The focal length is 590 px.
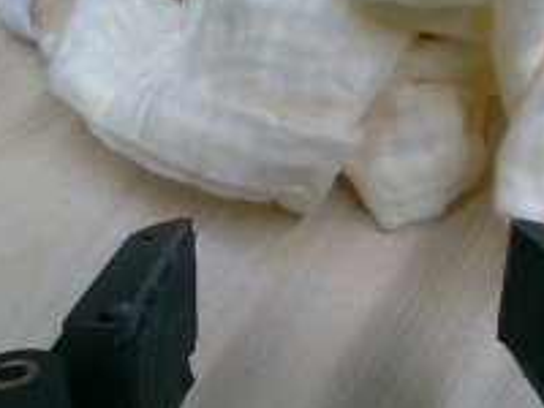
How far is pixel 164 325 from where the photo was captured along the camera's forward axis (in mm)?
78

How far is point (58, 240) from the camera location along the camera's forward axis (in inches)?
5.35

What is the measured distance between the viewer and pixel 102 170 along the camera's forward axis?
146 mm

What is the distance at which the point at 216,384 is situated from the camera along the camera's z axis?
12.0 cm

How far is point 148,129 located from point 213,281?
37 millimetres

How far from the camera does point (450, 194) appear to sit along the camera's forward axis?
5.48 inches

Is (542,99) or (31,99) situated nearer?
(542,99)

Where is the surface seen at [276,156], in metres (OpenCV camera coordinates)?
(0.001, -0.010, 0.126)

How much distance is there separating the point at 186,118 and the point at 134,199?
2.5 cm

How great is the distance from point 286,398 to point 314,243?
3.6cm

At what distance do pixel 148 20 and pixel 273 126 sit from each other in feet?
0.160

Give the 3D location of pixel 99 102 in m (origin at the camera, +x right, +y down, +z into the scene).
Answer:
(-0.040, -0.023, 0.139)

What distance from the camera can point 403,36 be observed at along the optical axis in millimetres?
128

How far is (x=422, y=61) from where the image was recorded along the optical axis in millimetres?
132

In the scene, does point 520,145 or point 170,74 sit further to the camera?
point 170,74

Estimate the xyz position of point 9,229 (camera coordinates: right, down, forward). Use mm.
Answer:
(-60, 6, 137)

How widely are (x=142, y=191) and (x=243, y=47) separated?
41 millimetres

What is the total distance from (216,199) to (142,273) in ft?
0.217

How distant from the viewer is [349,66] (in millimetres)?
126

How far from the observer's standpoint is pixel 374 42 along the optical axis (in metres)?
0.127

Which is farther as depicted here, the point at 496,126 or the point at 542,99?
the point at 496,126
